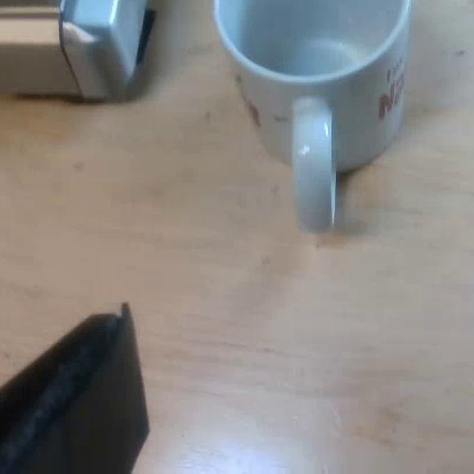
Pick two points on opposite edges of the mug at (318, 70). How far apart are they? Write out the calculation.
Actual span ≈ 7.5 cm
Endpoints: (243, 97), (406, 39)
Span in pixels = √((406 − 243)² + (97 − 39)²) = 173 px
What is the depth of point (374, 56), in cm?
28.0
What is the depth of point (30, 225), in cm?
36.8
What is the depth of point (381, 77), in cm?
29.7
